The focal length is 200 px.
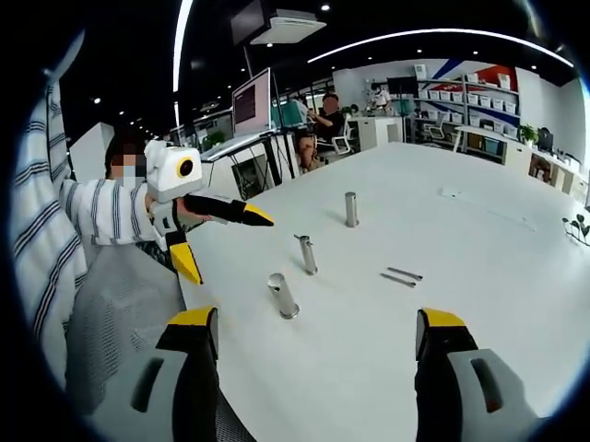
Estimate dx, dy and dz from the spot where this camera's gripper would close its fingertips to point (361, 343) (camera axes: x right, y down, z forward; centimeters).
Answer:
(5.5, 6.5, 5.1)

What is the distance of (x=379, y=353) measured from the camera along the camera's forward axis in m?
0.162

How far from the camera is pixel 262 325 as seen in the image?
0.217 metres

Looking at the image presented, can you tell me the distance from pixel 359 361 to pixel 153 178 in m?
0.317

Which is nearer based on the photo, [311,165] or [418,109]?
[311,165]

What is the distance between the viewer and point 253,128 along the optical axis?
2.225ft

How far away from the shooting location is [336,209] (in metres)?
0.428

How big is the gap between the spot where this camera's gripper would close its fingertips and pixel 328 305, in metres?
0.113

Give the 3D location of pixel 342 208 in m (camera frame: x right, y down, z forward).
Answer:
(0.078, -0.038, 0.426)

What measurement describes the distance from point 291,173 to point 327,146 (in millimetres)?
660

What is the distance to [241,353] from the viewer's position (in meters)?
0.185

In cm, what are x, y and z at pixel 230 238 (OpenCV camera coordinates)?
(-16.9, 2.7, 40.7)

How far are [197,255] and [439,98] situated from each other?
5.482 m

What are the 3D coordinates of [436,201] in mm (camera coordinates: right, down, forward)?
(303, -57, 383)

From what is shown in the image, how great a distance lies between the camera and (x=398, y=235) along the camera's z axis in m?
0.316

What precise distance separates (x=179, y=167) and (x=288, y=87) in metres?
1.908

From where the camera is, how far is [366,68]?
405.8 centimetres

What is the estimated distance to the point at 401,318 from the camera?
7.48 inches

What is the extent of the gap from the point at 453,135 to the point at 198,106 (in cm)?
639.7

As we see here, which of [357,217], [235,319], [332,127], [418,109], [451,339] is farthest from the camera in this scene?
[418,109]

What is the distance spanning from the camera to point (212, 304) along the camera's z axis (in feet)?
0.834

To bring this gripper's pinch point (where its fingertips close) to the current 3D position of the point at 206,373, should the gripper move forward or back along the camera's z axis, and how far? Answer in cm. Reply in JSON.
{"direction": "back", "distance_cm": 6.6}

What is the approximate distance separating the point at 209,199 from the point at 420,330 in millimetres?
282

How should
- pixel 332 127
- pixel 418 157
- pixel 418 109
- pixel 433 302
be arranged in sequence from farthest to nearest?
pixel 418 109, pixel 332 127, pixel 418 157, pixel 433 302

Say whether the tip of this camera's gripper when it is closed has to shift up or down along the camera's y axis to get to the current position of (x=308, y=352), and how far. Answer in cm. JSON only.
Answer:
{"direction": "down", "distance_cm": 7.5}

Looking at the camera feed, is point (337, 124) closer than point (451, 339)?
No

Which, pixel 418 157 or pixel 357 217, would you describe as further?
pixel 418 157
